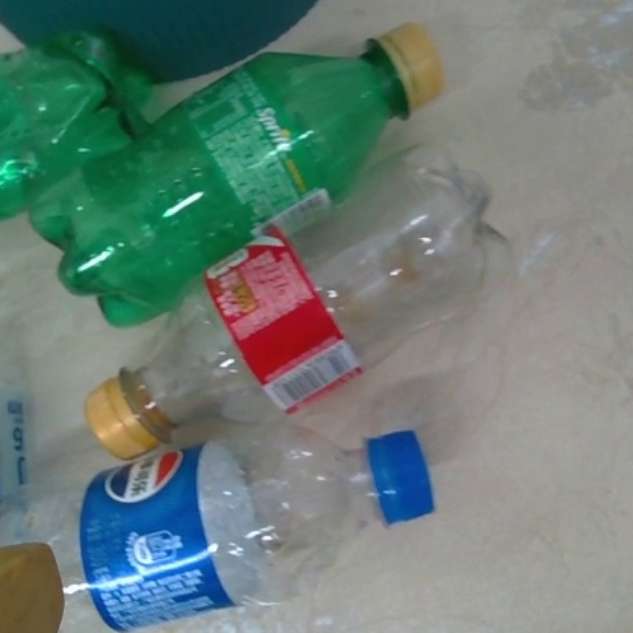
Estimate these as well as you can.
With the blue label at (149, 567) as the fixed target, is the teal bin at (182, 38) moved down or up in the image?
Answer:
down
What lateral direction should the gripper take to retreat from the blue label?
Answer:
right
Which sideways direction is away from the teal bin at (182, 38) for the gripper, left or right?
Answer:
right
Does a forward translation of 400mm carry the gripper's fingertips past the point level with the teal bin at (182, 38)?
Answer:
yes
